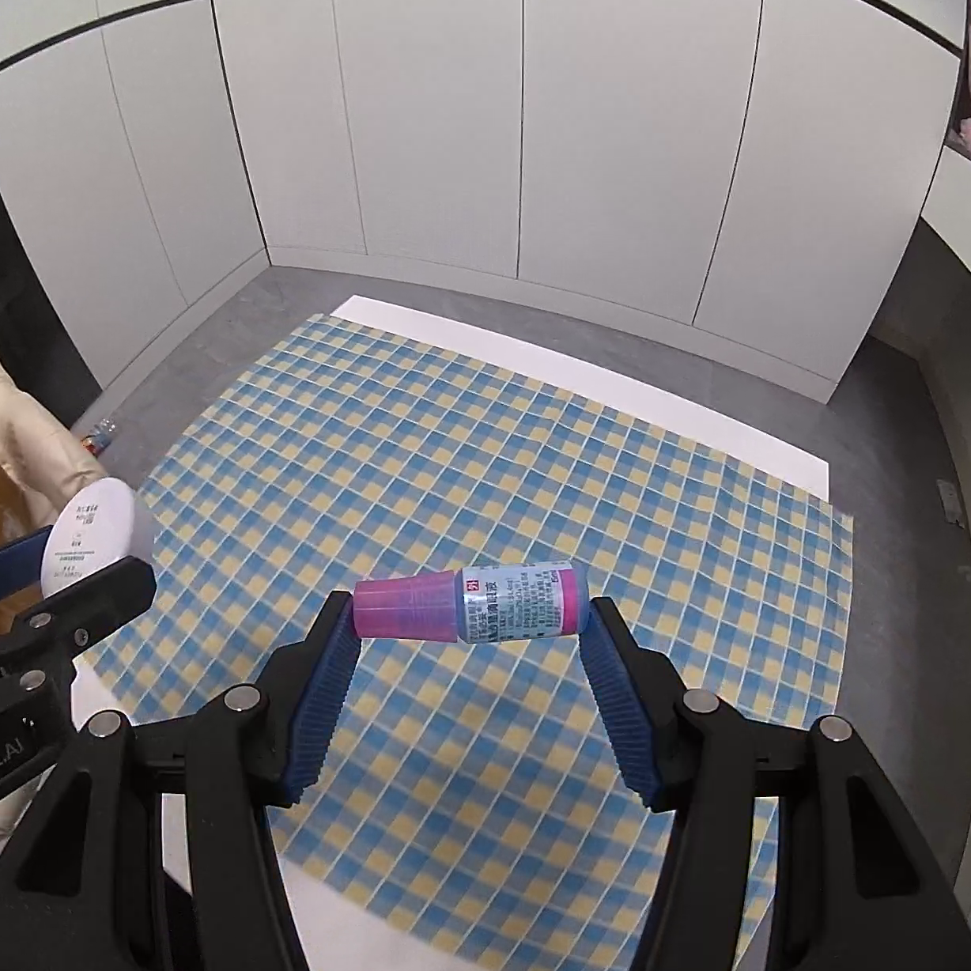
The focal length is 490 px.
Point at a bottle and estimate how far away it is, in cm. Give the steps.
Location: (534, 600)
Edges: (468, 568), (473, 643)
Size in pixels = √((473 − 468)² + (643 − 568)²) = 75 px
True size ≈ 1.8 cm
Depth = focal length × true size ÷ size in pixels = 490 × 1.8 ÷ 75 = 11.8 cm
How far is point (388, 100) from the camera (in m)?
0.91
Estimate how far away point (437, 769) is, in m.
0.25
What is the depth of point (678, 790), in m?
0.06
